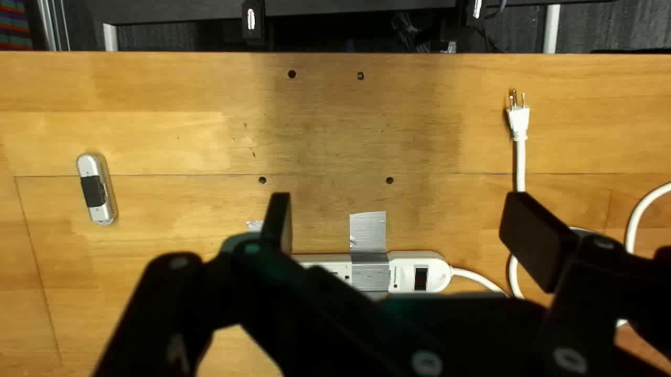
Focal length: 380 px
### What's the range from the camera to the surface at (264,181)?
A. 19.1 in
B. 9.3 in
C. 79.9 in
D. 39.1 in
A. 19.1 in

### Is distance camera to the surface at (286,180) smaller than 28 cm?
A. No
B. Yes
A. No

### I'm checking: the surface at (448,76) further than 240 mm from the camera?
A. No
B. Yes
B. Yes

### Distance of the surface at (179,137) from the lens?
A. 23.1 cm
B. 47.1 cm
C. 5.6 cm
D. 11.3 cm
B. 47.1 cm

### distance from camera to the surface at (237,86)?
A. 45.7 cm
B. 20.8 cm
A. 45.7 cm

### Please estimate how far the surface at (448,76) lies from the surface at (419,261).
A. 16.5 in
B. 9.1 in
B. 9.1 in

